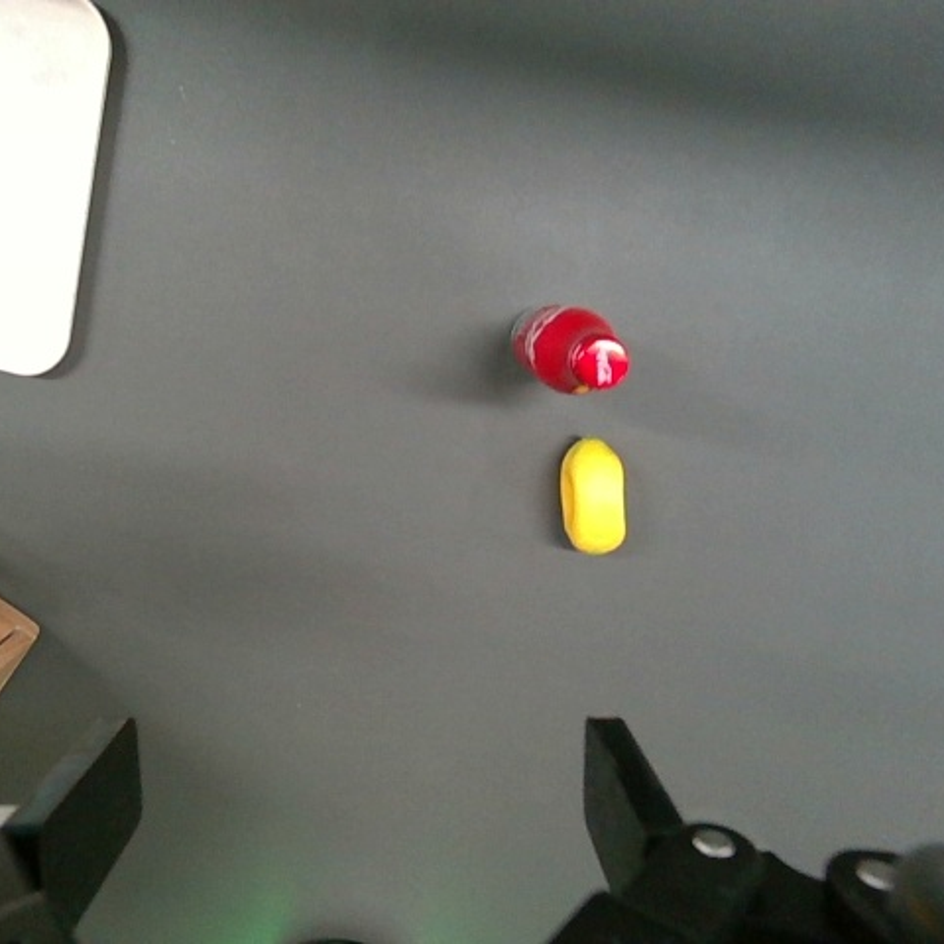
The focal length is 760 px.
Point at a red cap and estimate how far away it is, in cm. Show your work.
Location: (598, 358)
Opposite edges: (571, 362), (628, 362)
Size in pixels = 628 − 571 = 57 px
Real size ≈ 2.8 cm
Distance = focal length × real size ÷ size in pixels = 760 × 2.8 ÷ 57 = 37.3 cm
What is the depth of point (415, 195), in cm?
52.7
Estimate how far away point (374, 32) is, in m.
0.504
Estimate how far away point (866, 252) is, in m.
0.528
